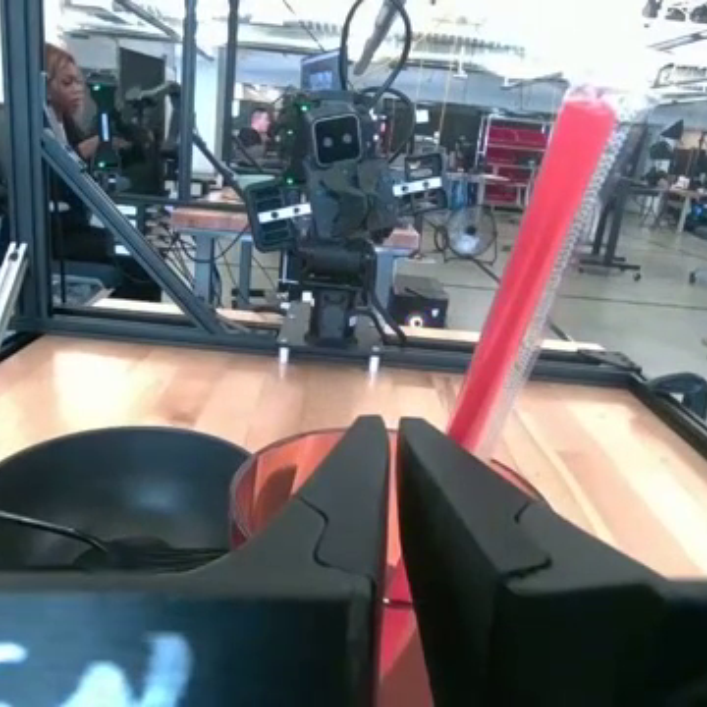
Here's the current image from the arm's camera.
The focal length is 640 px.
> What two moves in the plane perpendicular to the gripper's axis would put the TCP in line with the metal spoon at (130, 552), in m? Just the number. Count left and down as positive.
(0.119, 0.176)
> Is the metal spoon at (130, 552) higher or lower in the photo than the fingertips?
lower
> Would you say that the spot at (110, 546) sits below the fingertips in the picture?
yes
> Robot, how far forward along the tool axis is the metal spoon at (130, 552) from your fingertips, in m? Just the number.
0.195
